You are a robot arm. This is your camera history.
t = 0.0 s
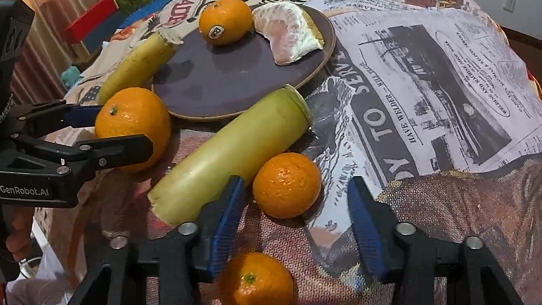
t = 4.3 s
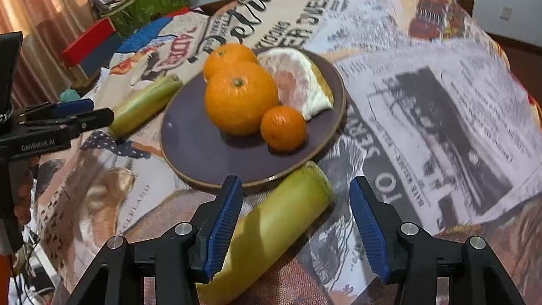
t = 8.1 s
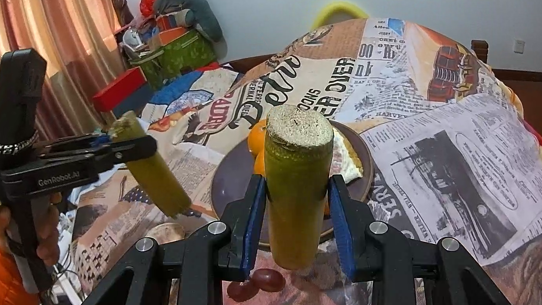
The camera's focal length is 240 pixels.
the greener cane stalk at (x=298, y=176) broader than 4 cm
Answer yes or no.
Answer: no
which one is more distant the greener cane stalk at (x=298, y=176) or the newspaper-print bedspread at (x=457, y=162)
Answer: the newspaper-print bedspread
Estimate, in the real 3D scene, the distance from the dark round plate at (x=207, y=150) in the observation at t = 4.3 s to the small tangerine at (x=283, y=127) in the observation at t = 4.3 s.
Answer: 8.5 cm
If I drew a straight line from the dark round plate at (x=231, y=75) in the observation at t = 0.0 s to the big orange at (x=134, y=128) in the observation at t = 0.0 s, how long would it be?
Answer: 11.1 cm
